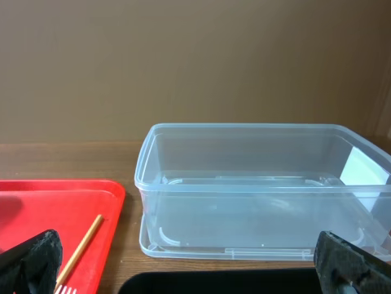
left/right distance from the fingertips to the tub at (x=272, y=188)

0.086 m right

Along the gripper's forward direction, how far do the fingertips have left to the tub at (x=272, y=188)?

0.158 m

